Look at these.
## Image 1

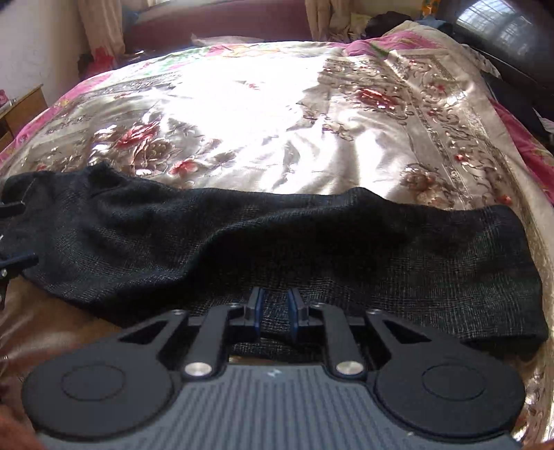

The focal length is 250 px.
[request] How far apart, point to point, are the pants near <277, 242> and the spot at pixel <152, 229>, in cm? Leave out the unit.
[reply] 12.7
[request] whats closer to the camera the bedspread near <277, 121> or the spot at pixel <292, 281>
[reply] spot at pixel <292, 281>
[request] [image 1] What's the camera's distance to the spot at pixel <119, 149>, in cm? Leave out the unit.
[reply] 38.0
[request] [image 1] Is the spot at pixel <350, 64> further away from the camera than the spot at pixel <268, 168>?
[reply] Yes.
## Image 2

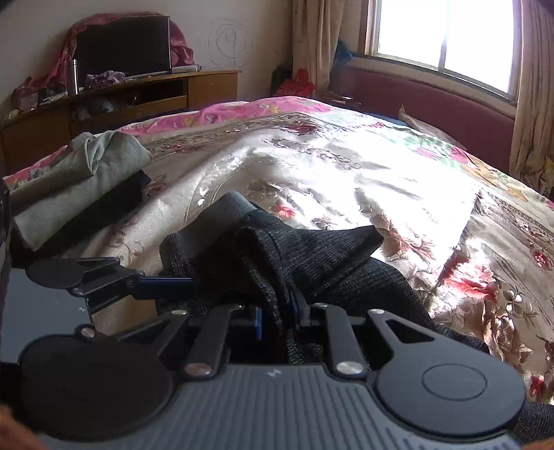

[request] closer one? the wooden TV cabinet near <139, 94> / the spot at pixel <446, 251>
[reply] spot at pixel <446, 251>
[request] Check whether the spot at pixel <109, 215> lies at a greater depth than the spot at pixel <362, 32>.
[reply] No.
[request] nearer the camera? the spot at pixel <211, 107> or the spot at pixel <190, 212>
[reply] spot at pixel <190, 212>
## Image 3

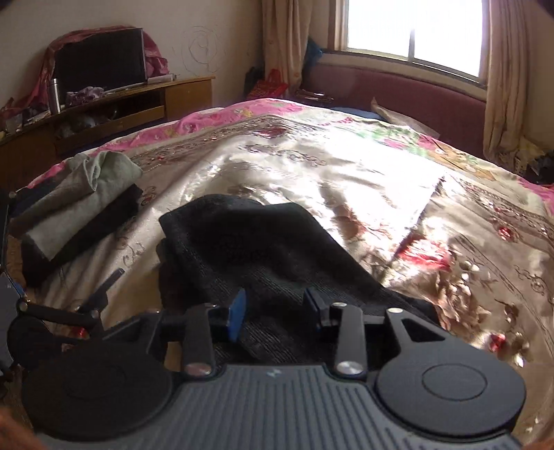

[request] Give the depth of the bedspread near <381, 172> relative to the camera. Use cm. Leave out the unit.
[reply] 54.4
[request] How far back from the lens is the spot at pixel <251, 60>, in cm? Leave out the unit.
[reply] 212.3
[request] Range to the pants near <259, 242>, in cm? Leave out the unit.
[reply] 27.2
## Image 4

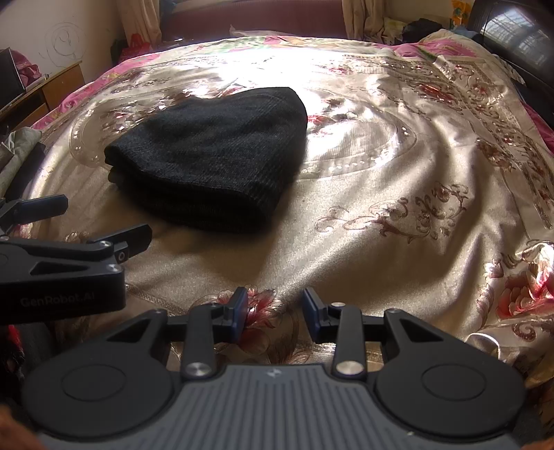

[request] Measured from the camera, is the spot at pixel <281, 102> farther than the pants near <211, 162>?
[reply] Yes.
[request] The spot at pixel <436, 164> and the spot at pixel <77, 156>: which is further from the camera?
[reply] spot at pixel <77, 156>
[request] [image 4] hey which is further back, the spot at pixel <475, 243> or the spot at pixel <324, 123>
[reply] spot at pixel <324, 123>
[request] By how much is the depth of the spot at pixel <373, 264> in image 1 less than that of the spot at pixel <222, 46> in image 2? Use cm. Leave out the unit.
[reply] 142.4
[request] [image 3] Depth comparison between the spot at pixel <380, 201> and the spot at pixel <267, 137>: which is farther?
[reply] spot at pixel <267, 137>
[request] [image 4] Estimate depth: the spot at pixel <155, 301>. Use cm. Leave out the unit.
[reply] 17.7
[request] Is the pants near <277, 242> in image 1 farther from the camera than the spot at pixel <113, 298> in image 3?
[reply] No.
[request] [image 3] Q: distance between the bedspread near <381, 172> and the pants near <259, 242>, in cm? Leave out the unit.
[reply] 40.3
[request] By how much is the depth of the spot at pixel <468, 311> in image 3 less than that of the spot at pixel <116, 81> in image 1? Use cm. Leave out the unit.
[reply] 55.2
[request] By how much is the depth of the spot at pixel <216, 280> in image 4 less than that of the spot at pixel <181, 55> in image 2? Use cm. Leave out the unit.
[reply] 114.9
